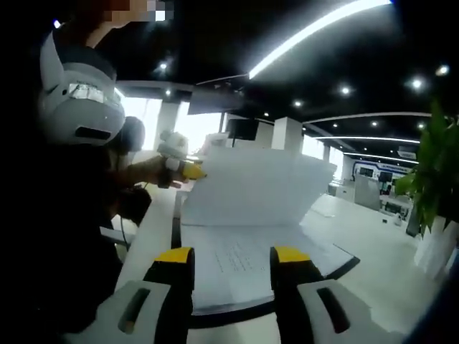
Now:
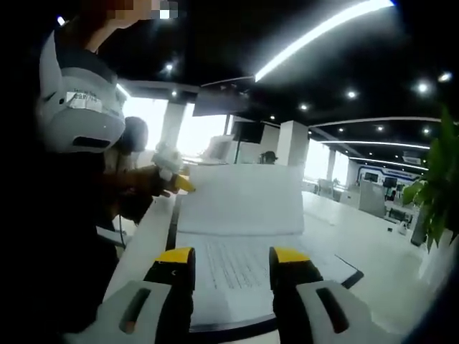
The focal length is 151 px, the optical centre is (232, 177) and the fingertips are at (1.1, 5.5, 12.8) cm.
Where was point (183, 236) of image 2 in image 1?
[187, 228]
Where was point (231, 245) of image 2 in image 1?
[235, 235]
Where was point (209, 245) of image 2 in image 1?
[213, 236]
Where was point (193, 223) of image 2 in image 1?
[197, 216]
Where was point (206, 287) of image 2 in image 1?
[212, 271]
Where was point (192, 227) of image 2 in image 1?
[196, 220]
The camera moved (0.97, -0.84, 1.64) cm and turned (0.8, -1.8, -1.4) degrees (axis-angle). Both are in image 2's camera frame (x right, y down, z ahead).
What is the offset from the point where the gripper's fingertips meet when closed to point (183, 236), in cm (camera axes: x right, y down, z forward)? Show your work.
In image 1: (187, 228)
Lens distortion: small
Corrected for the turn = (187, 228) rotated by (-0.8, 1.8, 1.4) degrees = (191, 229)
Disparity in x = 191 − 183 = 8 px, too small to triangulate
Depth by eye ≈ 24.8 cm
Right of the camera ≈ -8.8 cm
Down from the camera ≈ 10.6 cm
Offset = (right, down, depth) − fingertips = (-8.8, 10.6, 24.8) − (1.1, 5.5, 12.8) = (-9.9, 5.1, 12.0) cm
Between the fingers? no
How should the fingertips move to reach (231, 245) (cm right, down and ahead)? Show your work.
In image 1: (235, 235)
Lens distortion: small
Corrected for the turn = (235, 235) rotated by (-0.8, 1.8, 1.4) degrees = (238, 238)
Disparity in x = 238 − 231 = 7 px, too small to triangulate
Depth by eye ≈ 25.0 cm
Right of the camera ≈ -0.1 cm
Down from the camera ≈ 12.1 cm
Offset = (right, down, depth) − fingertips = (-0.1, 12.1, 25.0) − (1.1, 5.5, 12.8) = (-1.2, 6.6, 12.2) cm
Between the fingers? no
